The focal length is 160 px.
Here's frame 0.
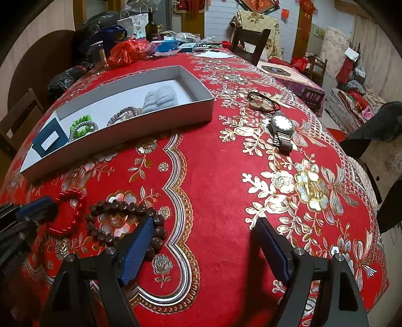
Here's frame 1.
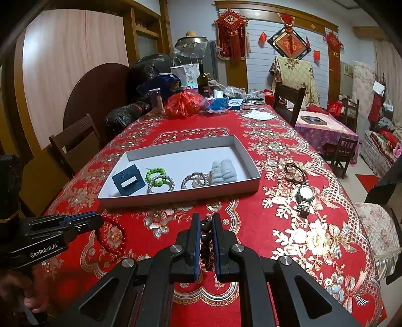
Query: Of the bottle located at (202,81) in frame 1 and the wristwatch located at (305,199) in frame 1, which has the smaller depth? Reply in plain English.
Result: Of the two, the bottle located at (202,81) in frame 1 and the wristwatch located at (305,199) in frame 1, the one nearest the camera is the wristwatch.
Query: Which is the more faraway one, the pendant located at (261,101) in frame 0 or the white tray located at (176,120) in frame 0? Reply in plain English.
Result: Between the pendant located at (261,101) in frame 0 and the white tray located at (176,120) in frame 0, the greater distance from the camera belongs to the pendant.
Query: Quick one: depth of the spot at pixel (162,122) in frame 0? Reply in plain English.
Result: The depth of the spot at pixel (162,122) in frame 0 is 17.5cm.
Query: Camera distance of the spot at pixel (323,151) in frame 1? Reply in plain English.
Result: The scene depth at the spot at pixel (323,151) in frame 1 is 144.4cm.
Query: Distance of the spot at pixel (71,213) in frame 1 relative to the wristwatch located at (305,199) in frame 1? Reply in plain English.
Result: The real-world distance between the wristwatch located at (305,199) in frame 1 and the spot at pixel (71,213) in frame 1 is approximately 54.2cm.
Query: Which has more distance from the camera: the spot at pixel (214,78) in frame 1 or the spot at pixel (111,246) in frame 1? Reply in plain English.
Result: Of the two, the spot at pixel (111,246) in frame 1 and the spot at pixel (214,78) in frame 1, the farther is the spot at pixel (214,78) in frame 1.
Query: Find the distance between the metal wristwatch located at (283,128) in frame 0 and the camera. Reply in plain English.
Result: From where the picture was taken, the metal wristwatch located at (283,128) in frame 0 is about 18.1cm away.
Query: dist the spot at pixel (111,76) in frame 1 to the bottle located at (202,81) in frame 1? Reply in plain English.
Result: The distance from the spot at pixel (111,76) in frame 1 to the bottle located at (202,81) in frame 1 is 93.9cm.
